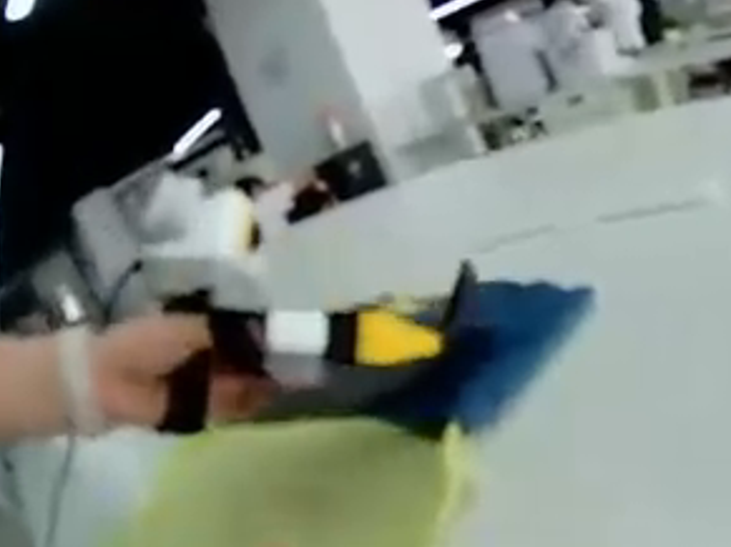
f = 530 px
how far is it the garment seen at 498,337 to the spot at pixel 676,272 Answer: Best guess: 13.7 cm.
in the picture how much farther away the garment seen at 498,337 is than the spot at pixel 280,334 Answer: 6.3 cm.
Estimate the real-world distance between the spot at pixel 408,164 and the spot at pixel 400,154. Answer: Estimated: 8.0 cm.
How much more distant from the viewpoint is the spot at pixel 400,154 than the spot at pixel 576,121? Answer: By about 76.1 cm.
From the camera's point of view, which is nearer: the spot at pixel 676,272 or the spot at pixel 287,307? Answer: The spot at pixel 676,272, it seems.
Does the spot at pixel 666,149 appear closer to the camera than the spot at pixel 408,164 in this picture? Yes or no? Answer: Yes.
Checking: how far is the spot at pixel 287,307 from the spot at pixel 666,149? Answer: 57.2 cm or so.
Compute the norm of the vector from the spot at pixel 576,121 to the spot at pixel 280,334. Answer: Roughly 238.5 cm in a straight line.
